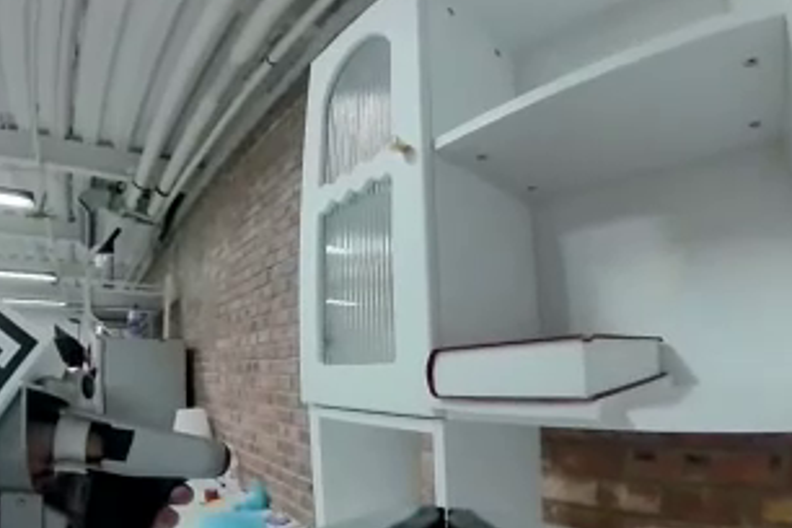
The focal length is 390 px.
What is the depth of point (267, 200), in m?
1.51
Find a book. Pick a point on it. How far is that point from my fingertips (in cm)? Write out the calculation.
Where the fingertips would meet: pixel (418, 507), depth ≈ 10.7 cm
Book: pixel (544, 366), depth ≈ 31.7 cm
Forward = object depth − fingertip depth = 31.7 − 10.7 = 21.0 cm
Right of the fingertips ≈ 9.2 cm
Down from the fingertips ≈ -1.7 cm
Distance = √(forward² + right² + down²) = √(21.0² + 9.2² + (-1.7)²) = 23.0 cm
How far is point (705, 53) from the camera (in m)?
0.27
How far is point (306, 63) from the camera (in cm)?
137.8
